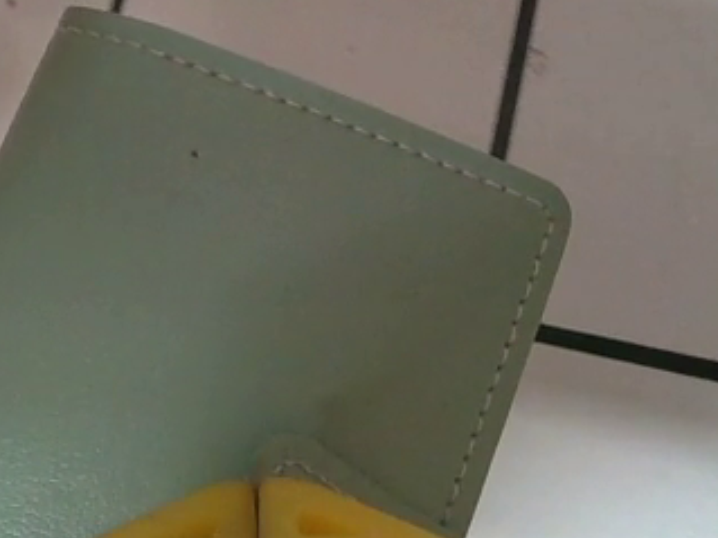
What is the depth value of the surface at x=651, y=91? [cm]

Around 18.6cm.

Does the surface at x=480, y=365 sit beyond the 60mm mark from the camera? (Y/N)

Y

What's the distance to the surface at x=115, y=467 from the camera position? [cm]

10.4cm, roughly.

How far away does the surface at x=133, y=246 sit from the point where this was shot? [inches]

Around 4.2in.

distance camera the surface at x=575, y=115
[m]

0.189m or so.

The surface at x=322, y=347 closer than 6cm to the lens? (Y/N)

N

